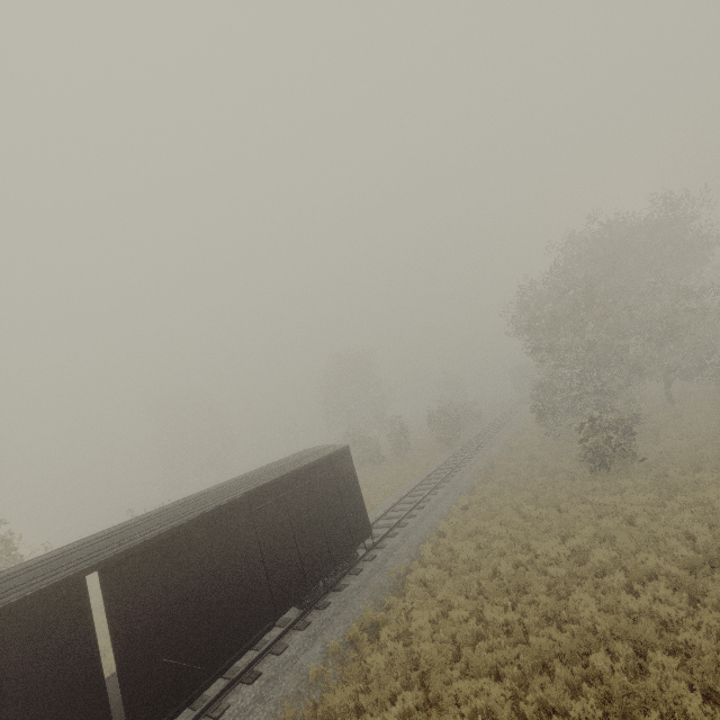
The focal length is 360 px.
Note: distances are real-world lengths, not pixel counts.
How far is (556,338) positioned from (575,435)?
24.7 feet

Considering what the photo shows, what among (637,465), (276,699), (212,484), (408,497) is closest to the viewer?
(276,699)

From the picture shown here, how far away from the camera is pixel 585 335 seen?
21.9m

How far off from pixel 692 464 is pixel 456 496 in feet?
35.3

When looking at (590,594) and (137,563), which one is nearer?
(137,563)

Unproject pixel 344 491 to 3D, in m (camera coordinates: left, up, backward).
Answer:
(0.59, -5.11, -14.04)

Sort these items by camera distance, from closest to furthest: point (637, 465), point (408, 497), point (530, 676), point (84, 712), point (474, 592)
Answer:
point (84, 712) < point (530, 676) < point (474, 592) < point (637, 465) < point (408, 497)

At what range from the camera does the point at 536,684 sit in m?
7.65

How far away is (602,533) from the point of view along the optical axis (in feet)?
41.2

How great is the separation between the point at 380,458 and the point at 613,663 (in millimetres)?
28451

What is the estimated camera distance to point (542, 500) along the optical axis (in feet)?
52.4

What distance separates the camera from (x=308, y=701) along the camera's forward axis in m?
8.92

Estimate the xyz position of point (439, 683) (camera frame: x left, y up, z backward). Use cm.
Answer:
(-187, -762, -848)

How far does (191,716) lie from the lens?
28.7ft

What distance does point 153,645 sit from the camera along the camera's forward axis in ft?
25.2

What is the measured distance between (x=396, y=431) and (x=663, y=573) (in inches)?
1096

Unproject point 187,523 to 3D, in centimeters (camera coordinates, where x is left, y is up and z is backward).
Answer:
(423, -401, -883)

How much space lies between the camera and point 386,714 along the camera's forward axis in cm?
787

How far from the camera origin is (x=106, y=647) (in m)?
14.6

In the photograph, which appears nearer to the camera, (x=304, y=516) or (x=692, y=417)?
(x=304, y=516)

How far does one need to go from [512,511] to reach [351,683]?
32.3 ft

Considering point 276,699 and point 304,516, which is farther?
point 304,516
